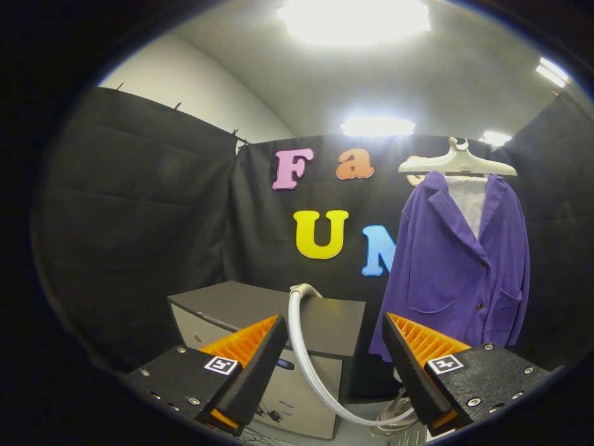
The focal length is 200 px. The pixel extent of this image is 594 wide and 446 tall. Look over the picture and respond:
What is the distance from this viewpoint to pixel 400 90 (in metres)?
1.623

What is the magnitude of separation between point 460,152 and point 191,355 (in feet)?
2.318

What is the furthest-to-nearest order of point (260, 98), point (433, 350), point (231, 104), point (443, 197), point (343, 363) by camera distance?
point (260, 98) > point (231, 104) > point (443, 197) > point (343, 363) > point (433, 350)

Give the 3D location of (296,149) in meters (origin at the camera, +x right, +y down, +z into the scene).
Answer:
(-0.022, -0.547, 1.248)

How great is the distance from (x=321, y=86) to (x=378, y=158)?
5.015ft

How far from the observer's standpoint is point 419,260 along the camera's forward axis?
0.412 metres

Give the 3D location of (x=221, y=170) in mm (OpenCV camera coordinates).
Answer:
(-499, -383, 1209)

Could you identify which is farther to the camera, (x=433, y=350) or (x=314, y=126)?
(x=314, y=126)

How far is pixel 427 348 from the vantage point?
0.233ft

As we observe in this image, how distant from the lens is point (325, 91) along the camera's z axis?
1.884m

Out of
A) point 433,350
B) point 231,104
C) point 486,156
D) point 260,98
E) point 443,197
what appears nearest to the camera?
point 433,350

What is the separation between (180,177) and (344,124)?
254.4cm

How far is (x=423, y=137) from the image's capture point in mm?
1040

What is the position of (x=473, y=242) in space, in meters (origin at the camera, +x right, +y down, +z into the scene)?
(0.397, 0.048, 0.332)

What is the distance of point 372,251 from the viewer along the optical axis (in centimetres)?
97.7

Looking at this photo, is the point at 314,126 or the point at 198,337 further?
the point at 314,126

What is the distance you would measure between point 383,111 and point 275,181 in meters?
2.106

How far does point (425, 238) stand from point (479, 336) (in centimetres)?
33.3

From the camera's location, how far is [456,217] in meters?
0.372

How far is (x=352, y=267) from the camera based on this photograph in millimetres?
1005

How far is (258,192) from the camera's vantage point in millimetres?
1207

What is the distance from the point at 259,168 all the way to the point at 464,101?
8.375 ft

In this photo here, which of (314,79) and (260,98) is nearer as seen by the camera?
(314,79)
